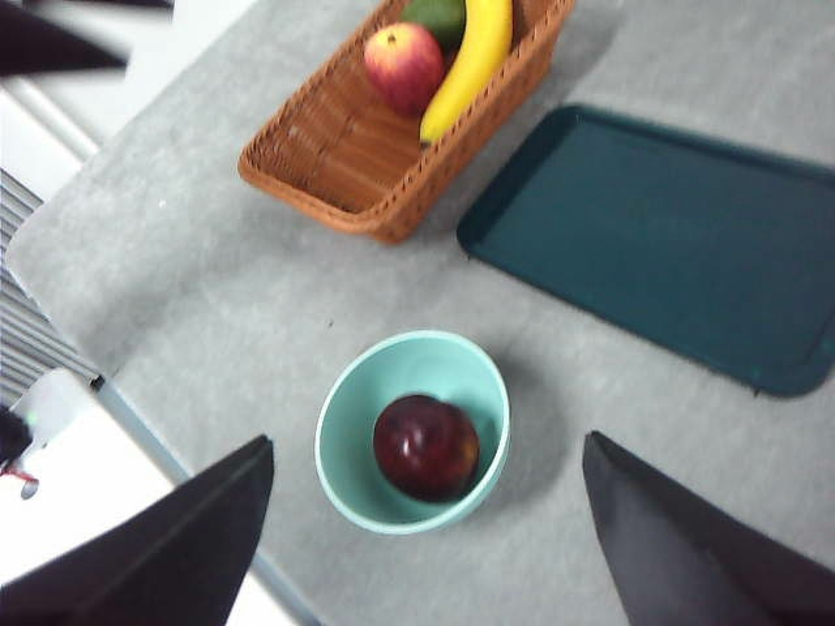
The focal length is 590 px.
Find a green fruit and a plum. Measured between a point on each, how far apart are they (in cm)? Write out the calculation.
Green fruit: at (437, 20), depth ≈ 52.7 cm
Plum: at (427, 447), depth ≈ 31.9 cm
Gap across the image ≈ 33.5 cm
Depth gap = 52.7 - 31.9 = 20.8 cm
Total distance = √(gap across the image² + depth gap²) = √(33.5² + 20.8²) = 39.4 cm
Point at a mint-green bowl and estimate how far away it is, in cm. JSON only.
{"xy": [350, 450], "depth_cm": 36.2}
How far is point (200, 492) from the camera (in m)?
0.096
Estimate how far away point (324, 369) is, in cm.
45.0
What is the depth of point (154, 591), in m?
0.079
